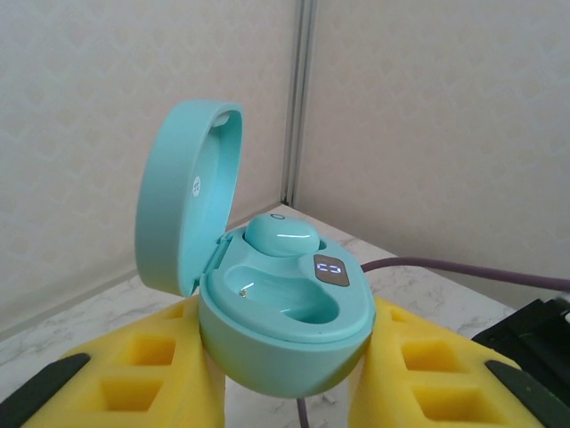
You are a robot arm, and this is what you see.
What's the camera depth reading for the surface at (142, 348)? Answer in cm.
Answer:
6.9
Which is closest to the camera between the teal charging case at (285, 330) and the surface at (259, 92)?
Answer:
teal charging case at (285, 330)
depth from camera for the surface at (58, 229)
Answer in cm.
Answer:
54.4
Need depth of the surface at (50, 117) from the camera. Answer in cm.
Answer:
47.5
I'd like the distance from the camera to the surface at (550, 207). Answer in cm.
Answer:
62.3
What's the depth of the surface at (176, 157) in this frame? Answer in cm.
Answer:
6.4
